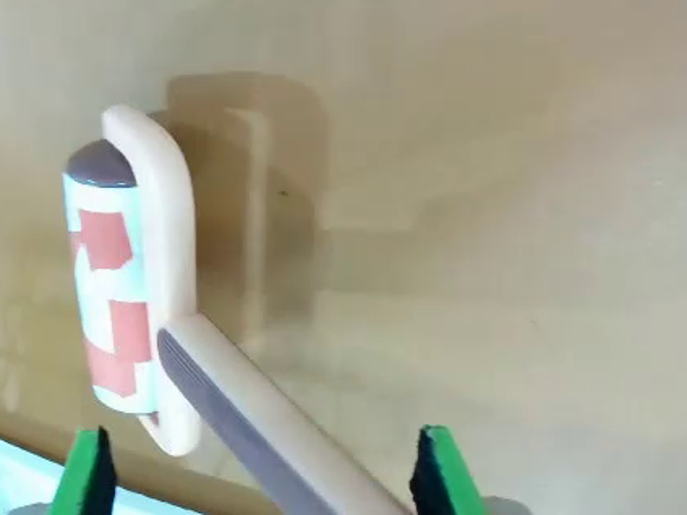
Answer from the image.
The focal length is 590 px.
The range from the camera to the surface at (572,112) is 16.7 cm.
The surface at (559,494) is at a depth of 24.9 cm.
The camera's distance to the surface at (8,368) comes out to 31.0 cm.
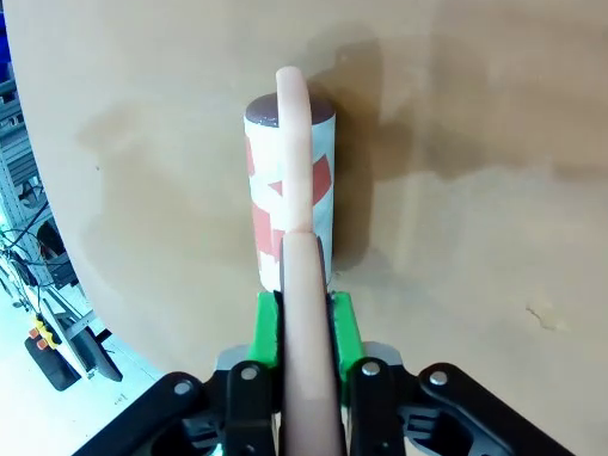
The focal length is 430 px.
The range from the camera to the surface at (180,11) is 22.3 cm.
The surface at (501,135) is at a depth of 15.6 cm.
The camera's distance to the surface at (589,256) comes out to 15.5 cm.
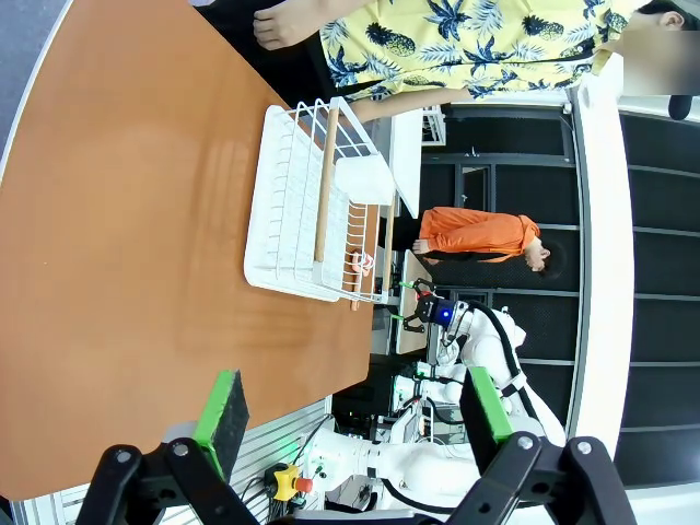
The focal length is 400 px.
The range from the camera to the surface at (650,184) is 263.5 cm.
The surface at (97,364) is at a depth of 33.5 cm.
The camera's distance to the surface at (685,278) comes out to 244.0 cm.
